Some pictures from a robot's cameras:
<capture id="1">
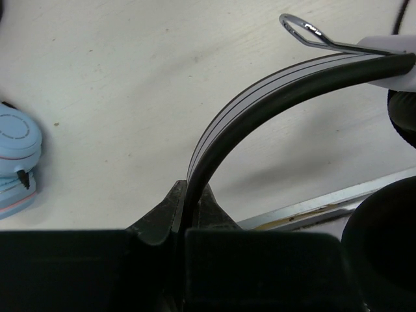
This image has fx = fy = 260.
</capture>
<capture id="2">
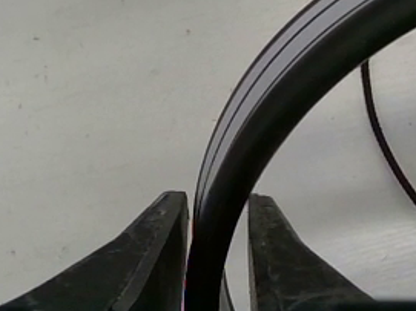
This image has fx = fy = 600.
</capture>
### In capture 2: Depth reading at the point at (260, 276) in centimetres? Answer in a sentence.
Measured from the camera, the point at (260, 276) is 9.4 centimetres away.

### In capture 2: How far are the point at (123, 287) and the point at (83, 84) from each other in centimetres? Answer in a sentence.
Going straight from the point at (123, 287) to the point at (83, 84) covers 29.5 centimetres.

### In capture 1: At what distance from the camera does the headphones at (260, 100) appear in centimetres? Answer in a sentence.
The estimated depth of the headphones at (260, 100) from the camera is 9.2 centimetres.

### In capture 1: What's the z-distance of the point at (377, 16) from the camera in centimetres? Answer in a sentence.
The range from the camera to the point at (377, 16) is 24.9 centimetres.

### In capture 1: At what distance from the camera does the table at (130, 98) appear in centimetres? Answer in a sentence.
Measured from the camera, the table at (130, 98) is 30.6 centimetres away.

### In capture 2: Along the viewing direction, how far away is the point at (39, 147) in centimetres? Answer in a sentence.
Looking through the camera, the point at (39, 147) is about 38.0 centimetres away.

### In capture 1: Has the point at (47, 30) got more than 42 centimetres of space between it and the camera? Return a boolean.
False

